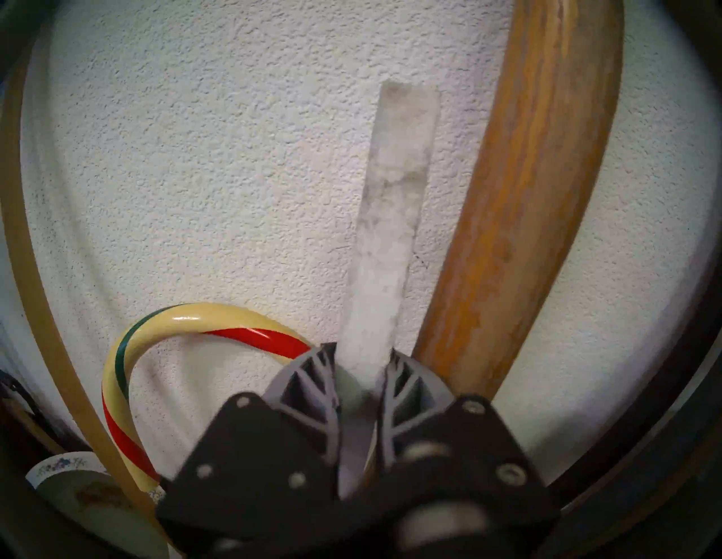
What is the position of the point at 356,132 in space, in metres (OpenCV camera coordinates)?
(0.000, -0.072, 0.135)

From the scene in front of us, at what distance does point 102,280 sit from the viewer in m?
0.20

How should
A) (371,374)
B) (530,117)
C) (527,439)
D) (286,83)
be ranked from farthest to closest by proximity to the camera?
(527,439)
(286,83)
(371,374)
(530,117)

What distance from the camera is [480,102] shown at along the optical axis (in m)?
0.12

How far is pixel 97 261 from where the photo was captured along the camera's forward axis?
0.19 m

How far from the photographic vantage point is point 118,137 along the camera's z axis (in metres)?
0.14

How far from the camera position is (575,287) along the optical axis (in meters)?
0.16

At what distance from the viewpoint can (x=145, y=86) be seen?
5.08 inches

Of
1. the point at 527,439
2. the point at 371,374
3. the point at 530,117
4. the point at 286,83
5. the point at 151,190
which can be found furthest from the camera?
the point at 527,439

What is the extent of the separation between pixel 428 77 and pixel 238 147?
0.342 feet

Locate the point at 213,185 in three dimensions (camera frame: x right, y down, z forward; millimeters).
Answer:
(-84, -52, 154)

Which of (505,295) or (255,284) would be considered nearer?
(505,295)

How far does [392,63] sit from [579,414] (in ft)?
1.00

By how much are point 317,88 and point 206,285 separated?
14.5 centimetres

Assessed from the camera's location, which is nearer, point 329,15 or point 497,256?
point 497,256

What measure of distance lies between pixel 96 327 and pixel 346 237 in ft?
0.85

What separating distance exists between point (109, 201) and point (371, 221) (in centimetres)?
19.5

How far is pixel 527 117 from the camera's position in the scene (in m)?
0.06

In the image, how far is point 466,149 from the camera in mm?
133

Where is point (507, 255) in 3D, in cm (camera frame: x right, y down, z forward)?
(4.0, -0.5, 7.1)

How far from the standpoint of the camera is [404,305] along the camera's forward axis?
0.18 m

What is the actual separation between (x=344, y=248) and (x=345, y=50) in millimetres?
102
